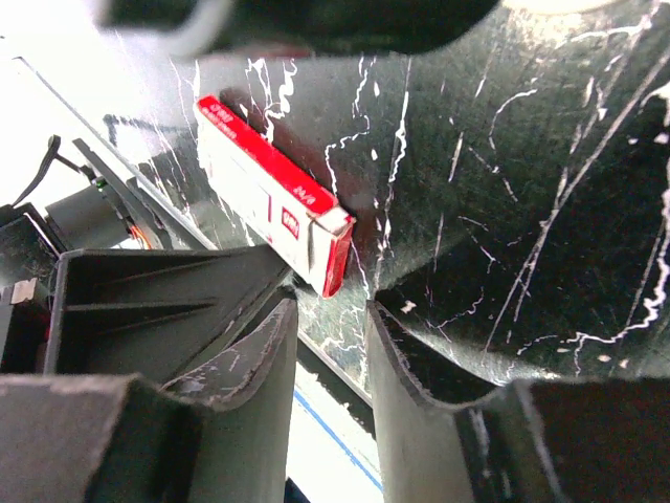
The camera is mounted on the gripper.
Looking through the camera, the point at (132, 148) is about 297 millimeters away.
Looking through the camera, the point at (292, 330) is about 132 millimeters away.
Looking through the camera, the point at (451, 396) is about 65 millimeters away.
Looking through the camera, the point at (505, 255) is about 91 millimeters away.
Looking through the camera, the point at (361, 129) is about 103 millimeters away.
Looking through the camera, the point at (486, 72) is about 71 millimeters away.
